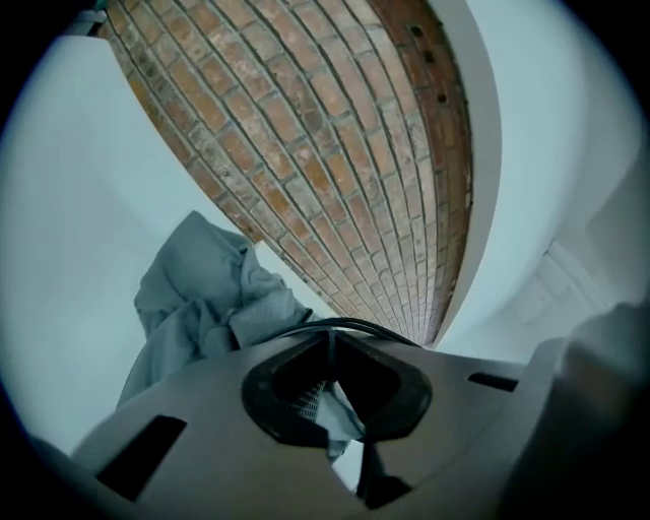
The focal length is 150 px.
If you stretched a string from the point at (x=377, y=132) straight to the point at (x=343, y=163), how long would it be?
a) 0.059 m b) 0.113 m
b) 0.113 m
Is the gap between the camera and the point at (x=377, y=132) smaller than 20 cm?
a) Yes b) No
b) No
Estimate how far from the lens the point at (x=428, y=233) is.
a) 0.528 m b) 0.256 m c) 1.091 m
a) 0.528 m
